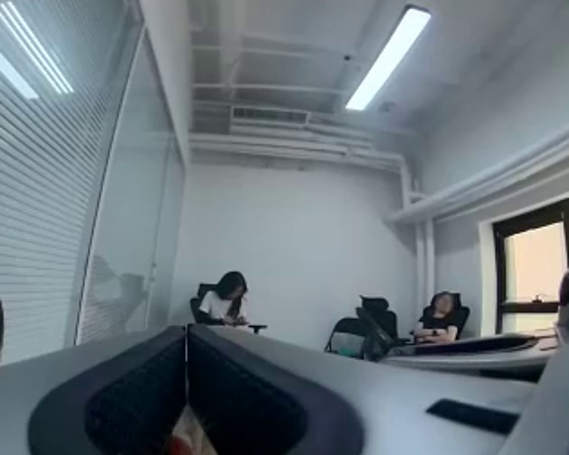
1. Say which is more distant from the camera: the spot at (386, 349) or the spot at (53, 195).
The spot at (386, 349)
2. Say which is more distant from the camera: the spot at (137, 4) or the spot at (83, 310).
The spot at (137, 4)
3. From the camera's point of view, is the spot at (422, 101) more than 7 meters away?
No
